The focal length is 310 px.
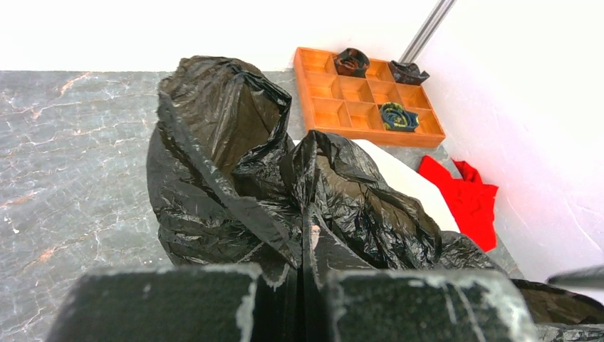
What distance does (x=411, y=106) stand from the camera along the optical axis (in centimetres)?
82.1

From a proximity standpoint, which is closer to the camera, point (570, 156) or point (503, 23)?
point (570, 156)

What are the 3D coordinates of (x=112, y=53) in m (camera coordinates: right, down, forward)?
(-0.391, -0.238, 0.615)

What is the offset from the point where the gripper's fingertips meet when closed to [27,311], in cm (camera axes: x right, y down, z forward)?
(-35.2, 15.8, 23.8)

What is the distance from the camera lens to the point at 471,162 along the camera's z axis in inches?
30.51

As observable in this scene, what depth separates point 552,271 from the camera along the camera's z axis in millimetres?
636

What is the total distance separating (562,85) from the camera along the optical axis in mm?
583

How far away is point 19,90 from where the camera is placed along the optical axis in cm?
53.9

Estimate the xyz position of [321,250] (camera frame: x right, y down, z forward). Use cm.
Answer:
(0.4, 2.3, 8.9)

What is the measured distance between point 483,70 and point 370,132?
0.318 m

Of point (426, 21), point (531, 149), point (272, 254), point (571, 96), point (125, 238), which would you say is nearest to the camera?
point (272, 254)

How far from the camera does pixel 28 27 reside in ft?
1.740

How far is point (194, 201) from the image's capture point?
0.135 meters

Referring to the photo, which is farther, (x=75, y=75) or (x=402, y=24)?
(x=402, y=24)

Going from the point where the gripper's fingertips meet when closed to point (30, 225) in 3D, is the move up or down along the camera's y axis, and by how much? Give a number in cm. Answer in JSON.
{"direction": "down", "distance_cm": 5.8}

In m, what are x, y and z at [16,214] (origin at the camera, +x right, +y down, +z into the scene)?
(-0.417, 0.062, 0.438)

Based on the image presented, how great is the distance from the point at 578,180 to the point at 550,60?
0.782ft

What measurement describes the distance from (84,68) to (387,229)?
2.257ft

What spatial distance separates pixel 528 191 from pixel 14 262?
0.910 meters

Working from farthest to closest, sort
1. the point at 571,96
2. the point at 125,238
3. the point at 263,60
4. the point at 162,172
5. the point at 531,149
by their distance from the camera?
1. the point at 263,60
2. the point at 531,149
3. the point at 571,96
4. the point at 125,238
5. the point at 162,172

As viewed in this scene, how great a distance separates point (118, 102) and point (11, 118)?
0.159 metres

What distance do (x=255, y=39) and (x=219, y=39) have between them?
0.268 ft

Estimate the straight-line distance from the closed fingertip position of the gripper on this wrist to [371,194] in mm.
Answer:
46

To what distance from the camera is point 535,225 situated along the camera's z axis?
657mm

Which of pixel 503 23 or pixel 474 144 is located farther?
pixel 474 144

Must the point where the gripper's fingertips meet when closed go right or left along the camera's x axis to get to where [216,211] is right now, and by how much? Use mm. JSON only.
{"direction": "left", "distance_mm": 37}

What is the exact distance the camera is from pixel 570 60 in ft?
1.864
